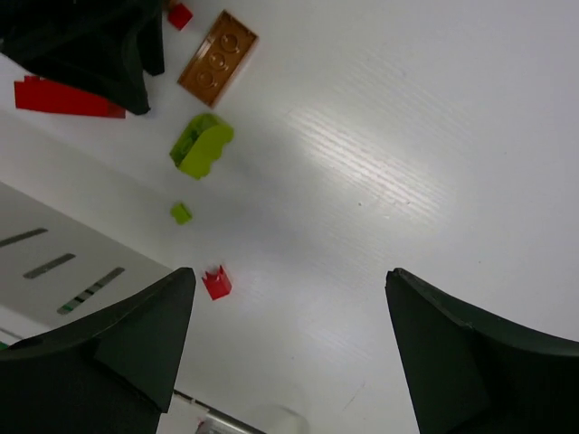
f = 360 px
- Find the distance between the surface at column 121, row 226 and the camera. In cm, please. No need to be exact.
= 30
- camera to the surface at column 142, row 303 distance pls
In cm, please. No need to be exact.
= 10
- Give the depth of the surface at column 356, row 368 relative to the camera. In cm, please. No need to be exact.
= 33
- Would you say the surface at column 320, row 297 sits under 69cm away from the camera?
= Yes.
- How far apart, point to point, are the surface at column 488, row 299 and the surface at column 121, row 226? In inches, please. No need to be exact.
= 13
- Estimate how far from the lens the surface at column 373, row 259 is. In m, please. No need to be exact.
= 0.31
